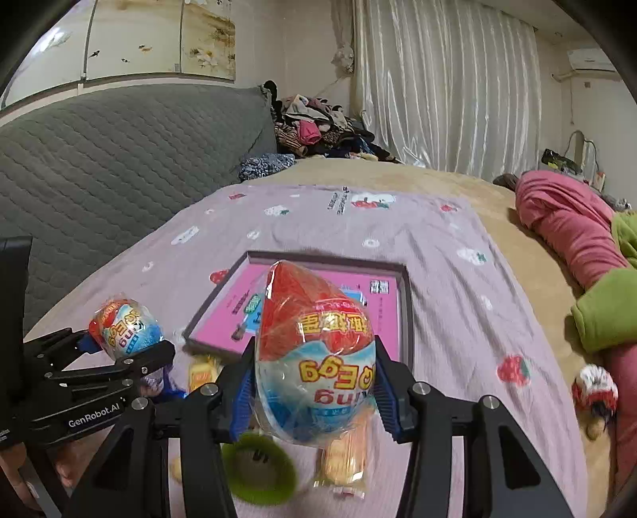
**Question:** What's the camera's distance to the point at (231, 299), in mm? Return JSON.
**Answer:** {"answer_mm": 399}

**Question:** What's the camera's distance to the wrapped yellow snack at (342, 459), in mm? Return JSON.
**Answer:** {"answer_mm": 168}

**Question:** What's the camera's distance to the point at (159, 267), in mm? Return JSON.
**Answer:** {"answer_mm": 471}

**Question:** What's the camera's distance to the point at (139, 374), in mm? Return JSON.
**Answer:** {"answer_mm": 118}

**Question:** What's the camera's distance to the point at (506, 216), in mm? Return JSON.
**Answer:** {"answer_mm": 700}

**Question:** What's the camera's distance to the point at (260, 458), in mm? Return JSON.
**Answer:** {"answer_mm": 190}

